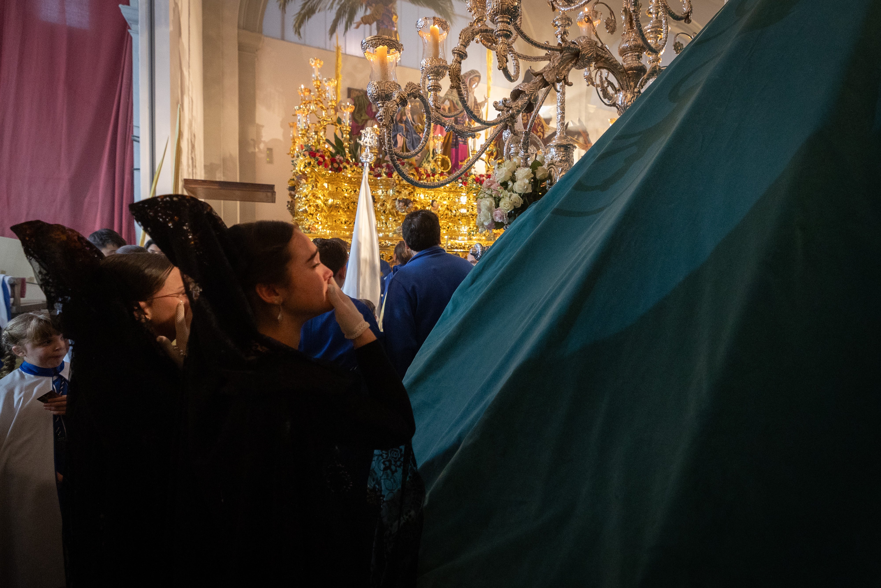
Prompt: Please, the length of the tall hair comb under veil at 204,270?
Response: 0.4 meters.

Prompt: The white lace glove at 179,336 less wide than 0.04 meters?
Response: No.

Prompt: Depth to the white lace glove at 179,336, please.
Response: 1.9 meters.

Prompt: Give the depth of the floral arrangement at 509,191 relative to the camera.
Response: 3.7 meters.

